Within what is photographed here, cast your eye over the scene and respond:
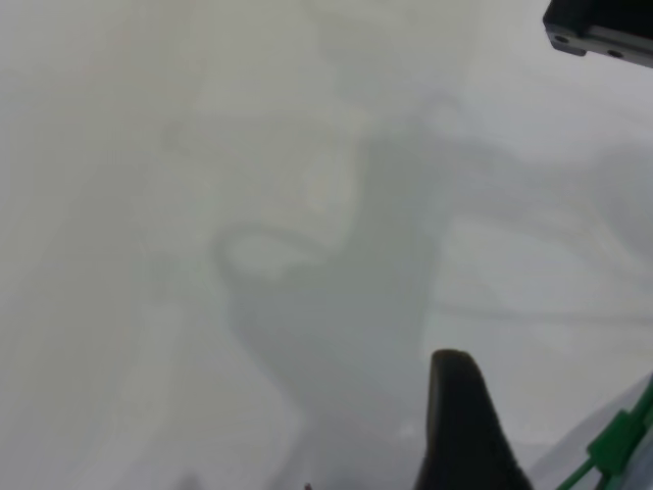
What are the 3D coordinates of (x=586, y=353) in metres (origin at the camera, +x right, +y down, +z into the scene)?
(0.158, 0.063, 0.395)

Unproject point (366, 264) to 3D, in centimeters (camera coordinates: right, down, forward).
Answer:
(2.1, 0.8, 39.2)

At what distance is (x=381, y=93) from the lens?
44.0 cm

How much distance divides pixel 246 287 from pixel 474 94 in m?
0.222

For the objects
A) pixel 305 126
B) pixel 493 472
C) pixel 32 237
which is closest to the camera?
pixel 493 472

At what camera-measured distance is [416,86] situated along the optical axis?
446 mm

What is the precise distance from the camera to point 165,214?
37.1 cm

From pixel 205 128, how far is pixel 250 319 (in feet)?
0.434

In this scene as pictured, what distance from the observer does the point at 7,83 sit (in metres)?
0.379

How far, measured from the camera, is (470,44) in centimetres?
47.1

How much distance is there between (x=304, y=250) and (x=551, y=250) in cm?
16.8

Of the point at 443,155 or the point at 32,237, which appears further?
the point at 443,155

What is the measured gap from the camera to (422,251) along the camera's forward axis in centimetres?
40.2

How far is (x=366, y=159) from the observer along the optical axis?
0.419 metres

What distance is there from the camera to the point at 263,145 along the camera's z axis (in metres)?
0.411

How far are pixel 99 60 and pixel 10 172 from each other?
9.8 cm

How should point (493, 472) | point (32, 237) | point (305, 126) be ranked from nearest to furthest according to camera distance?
point (493, 472) < point (32, 237) < point (305, 126)

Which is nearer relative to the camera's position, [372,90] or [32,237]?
[32,237]

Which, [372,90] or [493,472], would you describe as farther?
[372,90]

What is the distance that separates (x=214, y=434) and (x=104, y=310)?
88 millimetres

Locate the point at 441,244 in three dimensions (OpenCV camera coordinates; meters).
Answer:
(0.070, -0.005, 0.406)

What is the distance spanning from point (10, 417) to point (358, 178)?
24.1cm

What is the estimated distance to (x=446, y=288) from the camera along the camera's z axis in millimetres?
396
